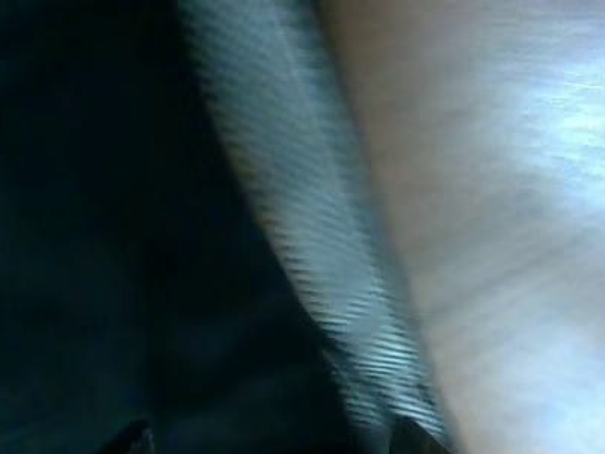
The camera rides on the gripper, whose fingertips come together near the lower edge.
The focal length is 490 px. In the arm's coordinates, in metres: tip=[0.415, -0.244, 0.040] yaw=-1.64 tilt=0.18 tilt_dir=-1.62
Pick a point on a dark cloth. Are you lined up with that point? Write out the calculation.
Dark cloth: at (44, 300)
Going straight down, the gripper lands at: (241, 310)
Gap right in the image: about -0.053 m
Gap up in the image: about 0.007 m
Image right, in the arm's axes = (cos(yaw), sin(yaw)) = (cos(-1.64), sin(-1.64)) = (-0.069, -0.998)
Image up, in the arm's axes = (-sin(yaw), cos(yaw)) = (0.998, -0.069)
Move = gap right * image right + gap up * image up = -0.053 * (-0.069, -0.998) + 0.007 * (0.998, -0.069) = (0.011, 0.052) m
Goal = tip + move = (0.415, -0.244) + (0.011, 0.052) = (0.426, -0.192) m
Distance to move = sqrt(0.011^2 + 0.052^2) = 0.053 m
Lined up (within 0.02 m)? 0.053 >= 0.02, so no
